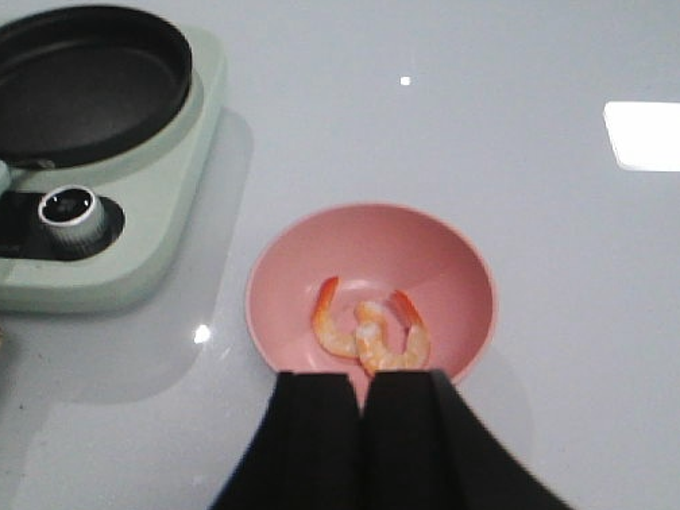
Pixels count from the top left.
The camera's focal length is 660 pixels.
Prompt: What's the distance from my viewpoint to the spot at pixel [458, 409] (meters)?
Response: 0.10 meters

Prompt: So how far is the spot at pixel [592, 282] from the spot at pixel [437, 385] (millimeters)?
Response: 354 millimeters

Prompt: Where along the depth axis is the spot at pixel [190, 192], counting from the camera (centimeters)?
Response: 43 centimeters

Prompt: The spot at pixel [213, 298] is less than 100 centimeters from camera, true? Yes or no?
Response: Yes

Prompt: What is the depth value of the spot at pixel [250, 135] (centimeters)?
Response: 52 centimeters

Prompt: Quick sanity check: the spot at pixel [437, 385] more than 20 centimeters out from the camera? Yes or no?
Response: No

